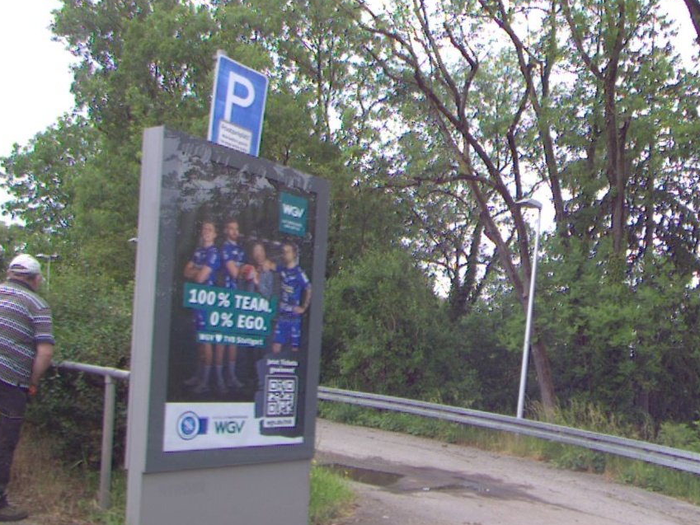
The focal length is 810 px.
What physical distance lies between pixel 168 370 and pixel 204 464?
602 mm

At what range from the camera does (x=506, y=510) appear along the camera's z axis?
954 cm

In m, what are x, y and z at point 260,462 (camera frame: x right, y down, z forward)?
(-0.56, 1.24, 5.32)

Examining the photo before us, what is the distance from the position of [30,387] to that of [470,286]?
1219 inches

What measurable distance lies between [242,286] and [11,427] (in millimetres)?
1748

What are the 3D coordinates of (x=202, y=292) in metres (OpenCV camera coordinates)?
(-0.84, 0.18, 5.03)

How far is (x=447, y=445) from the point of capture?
56.3 feet

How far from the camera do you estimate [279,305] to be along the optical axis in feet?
18.2

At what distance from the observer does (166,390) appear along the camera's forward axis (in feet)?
15.9

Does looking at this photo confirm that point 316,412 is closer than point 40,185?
Yes

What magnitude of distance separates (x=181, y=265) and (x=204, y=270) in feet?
0.55

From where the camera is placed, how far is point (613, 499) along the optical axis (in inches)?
429

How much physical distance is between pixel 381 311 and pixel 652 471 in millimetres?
10503

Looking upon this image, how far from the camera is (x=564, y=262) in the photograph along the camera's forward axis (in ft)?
79.0

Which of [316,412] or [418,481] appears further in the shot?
[418,481]

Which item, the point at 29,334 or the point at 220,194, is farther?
the point at 29,334

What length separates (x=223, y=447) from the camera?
5108mm

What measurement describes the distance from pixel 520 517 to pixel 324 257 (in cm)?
489

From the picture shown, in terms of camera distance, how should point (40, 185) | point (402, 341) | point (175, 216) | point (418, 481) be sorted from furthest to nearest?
1. point (40, 185)
2. point (402, 341)
3. point (418, 481)
4. point (175, 216)

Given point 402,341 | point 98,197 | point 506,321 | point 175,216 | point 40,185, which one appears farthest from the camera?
point 40,185

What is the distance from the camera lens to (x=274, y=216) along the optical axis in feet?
18.2

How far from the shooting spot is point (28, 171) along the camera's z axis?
70010mm

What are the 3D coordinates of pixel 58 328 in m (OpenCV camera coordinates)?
(-1.87, 0.44, 5.80)
